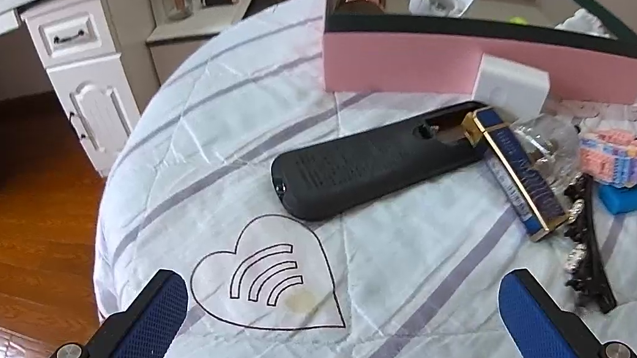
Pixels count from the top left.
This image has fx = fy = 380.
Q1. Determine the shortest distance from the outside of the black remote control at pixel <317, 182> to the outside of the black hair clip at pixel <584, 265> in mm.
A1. 54

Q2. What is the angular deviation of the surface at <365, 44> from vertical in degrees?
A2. 4

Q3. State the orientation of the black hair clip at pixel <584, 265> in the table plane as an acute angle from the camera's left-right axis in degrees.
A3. 77

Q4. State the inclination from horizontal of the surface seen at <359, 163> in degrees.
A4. 3

